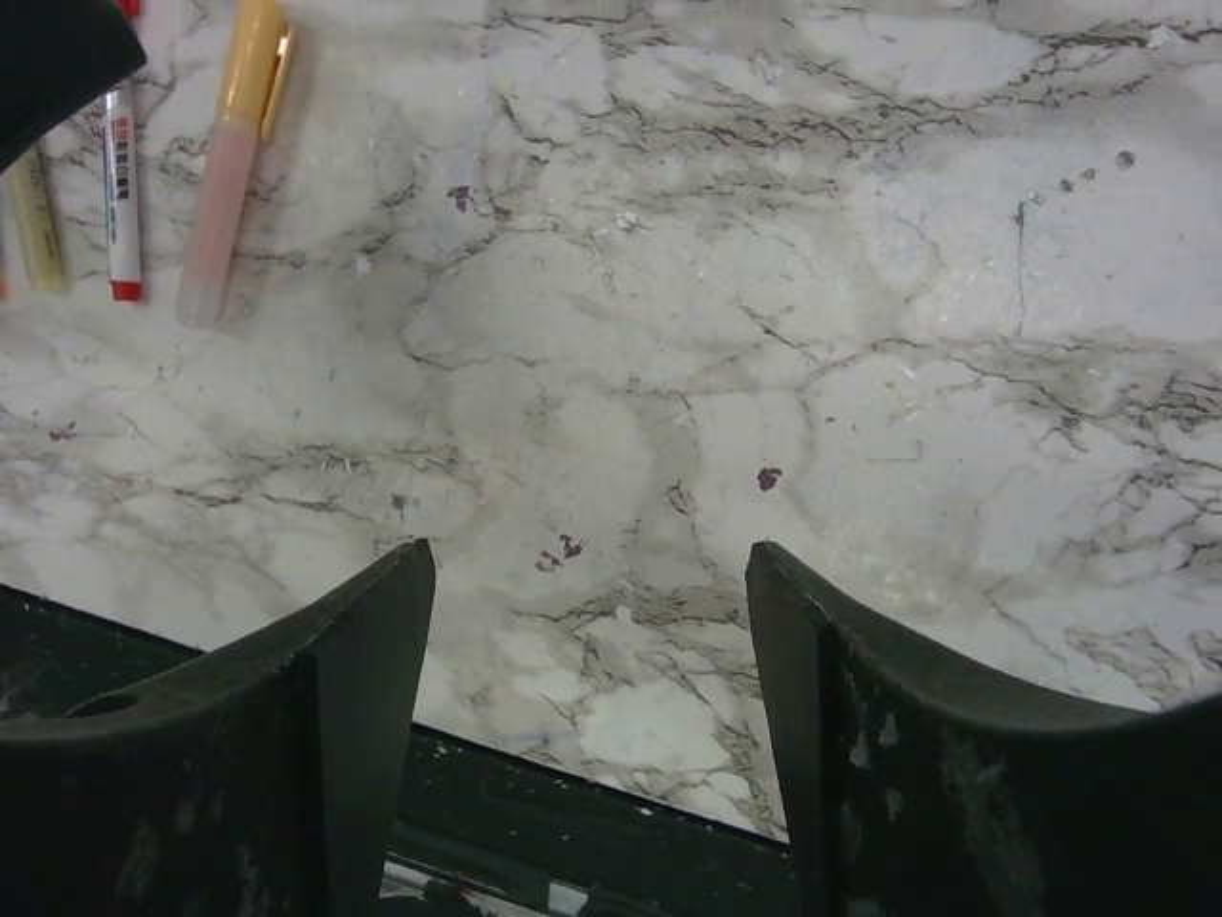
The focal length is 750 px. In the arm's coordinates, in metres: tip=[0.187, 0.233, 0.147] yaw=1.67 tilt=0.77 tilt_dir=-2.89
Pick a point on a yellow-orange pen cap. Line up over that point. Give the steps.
Yellow-orange pen cap: at (260, 48)
Where the gripper would land: (655, 475)
Offset right in the image ≈ -0.136 m
Offset up in the image ≈ 0.154 m
Image right, in the arm's axes = (cos(yaw), sin(yaw)) = (cos(1.67), sin(1.67)) = (-0.099, 0.995)
Image up, in the arm's axes = (-sin(yaw), cos(yaw)) = (-0.995, -0.099)
Move = offset right × image right + offset up × image up = -0.136 × (-0.099, 0.995) + 0.154 × (-0.995, -0.099) = (-0.140, -0.151) m
Target = tip + move = (0.187, 0.233) + (-0.140, -0.151) = (0.047, 0.082) m
Distance to move = √((-0.140)² + (-0.151)²) = 0.206 m
Lined up to begin with (within 0.02 m)? 0.206 ≥ 0.02, so no
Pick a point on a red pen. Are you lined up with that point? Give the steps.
Red pen: at (125, 209)
Where the gripper would land: (655, 475)
Offset right in the image ≈ -0.203 m
Offset up in the image ≈ 0.105 m
Image right, in the arm's axes = (cos(yaw), sin(yaw)) = (cos(1.67), sin(1.67)) = (-0.099, 0.995)
Image up, in the arm's axes = (-sin(yaw), cos(yaw)) = (-0.995, -0.099)
Move = offset right × image right + offset up × image up = -0.203 × (-0.099, 0.995) + 0.105 × (-0.995, -0.099) = (-0.084, -0.212) m
Target = tip + move = (0.187, 0.233) + (-0.084, -0.212) = (0.103, 0.021) m
Distance to move = √((-0.084)² + (-0.212)²) = 0.228 m
Lined up (within 0.02 m)? 0.228 ≥ 0.02, so no
